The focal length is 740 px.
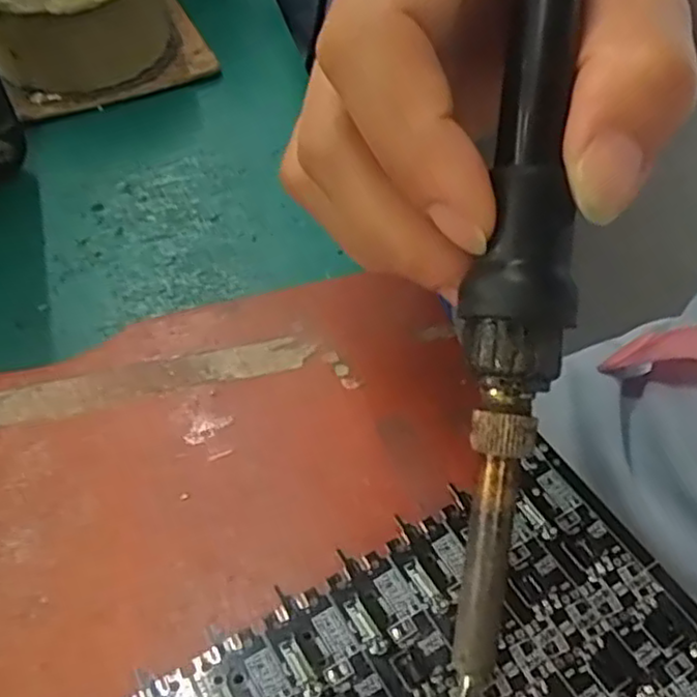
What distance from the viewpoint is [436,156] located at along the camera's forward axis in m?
0.131

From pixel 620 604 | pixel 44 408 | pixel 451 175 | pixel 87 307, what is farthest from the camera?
pixel 87 307

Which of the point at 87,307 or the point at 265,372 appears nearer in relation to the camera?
the point at 265,372

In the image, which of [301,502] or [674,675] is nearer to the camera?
[674,675]

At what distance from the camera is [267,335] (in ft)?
0.703

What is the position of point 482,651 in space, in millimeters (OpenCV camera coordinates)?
(26, 58, 139)

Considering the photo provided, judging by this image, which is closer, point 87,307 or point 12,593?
point 12,593

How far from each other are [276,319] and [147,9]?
0.213m

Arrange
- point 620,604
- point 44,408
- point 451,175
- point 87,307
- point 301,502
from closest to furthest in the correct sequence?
point 451,175 → point 620,604 → point 301,502 → point 44,408 → point 87,307

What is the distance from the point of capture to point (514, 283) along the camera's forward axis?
13.7 cm

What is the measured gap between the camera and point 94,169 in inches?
12.69

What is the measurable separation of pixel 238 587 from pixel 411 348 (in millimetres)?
81

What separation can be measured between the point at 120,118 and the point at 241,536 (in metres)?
0.244

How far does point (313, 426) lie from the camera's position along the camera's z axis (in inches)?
7.62

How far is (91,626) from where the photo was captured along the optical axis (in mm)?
163

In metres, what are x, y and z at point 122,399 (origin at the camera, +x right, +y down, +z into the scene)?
(-0.060, 0.014, 0.201)

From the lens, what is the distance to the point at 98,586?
16.8 centimetres

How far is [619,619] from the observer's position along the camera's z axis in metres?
0.156

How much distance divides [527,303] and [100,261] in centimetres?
20.2

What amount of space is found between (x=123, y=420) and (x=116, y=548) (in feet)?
0.117

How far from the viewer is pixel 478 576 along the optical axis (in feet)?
0.459

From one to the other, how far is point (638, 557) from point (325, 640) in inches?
2.89

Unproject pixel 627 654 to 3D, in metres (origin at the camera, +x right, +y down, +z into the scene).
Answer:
(0.059, 0.065, 0.152)
